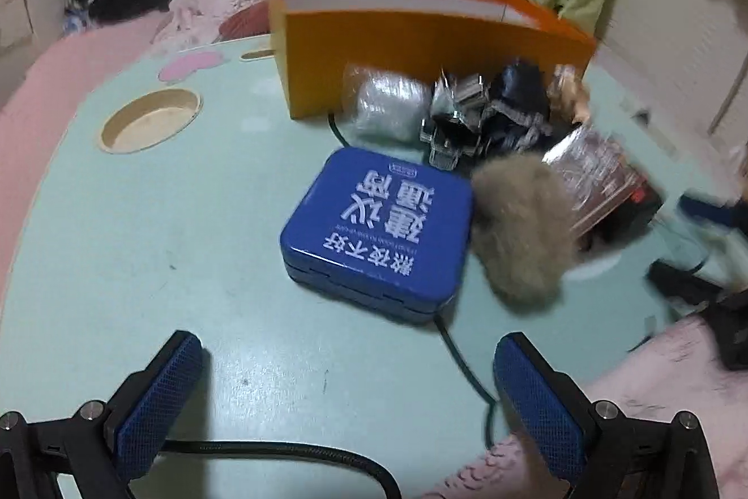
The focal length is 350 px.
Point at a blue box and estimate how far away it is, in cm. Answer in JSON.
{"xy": [378, 232], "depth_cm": 14.1}
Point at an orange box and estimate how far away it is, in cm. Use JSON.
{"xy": [419, 28], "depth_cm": 17.2}
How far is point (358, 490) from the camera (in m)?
0.098
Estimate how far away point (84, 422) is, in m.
0.058
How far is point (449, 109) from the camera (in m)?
0.167
